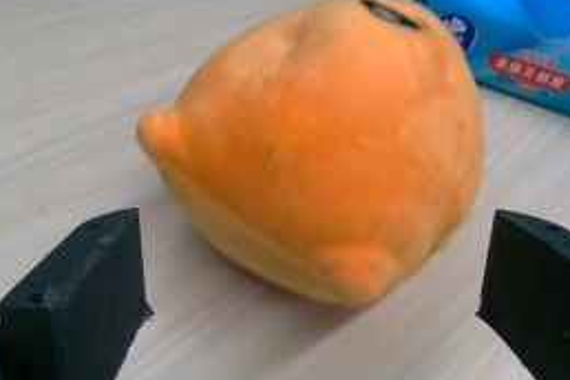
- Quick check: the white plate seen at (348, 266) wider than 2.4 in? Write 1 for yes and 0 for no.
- I can't see the white plate here.
